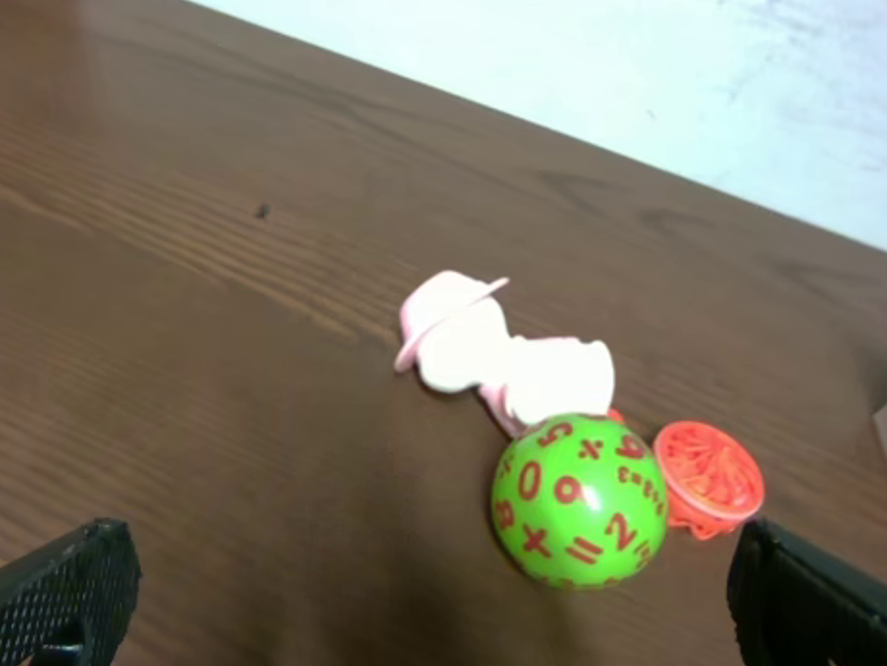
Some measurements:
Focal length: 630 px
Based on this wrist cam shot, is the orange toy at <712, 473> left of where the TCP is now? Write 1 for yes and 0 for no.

0

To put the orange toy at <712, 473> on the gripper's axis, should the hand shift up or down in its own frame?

down

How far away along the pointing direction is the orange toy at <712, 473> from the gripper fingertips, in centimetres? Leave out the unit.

15.4

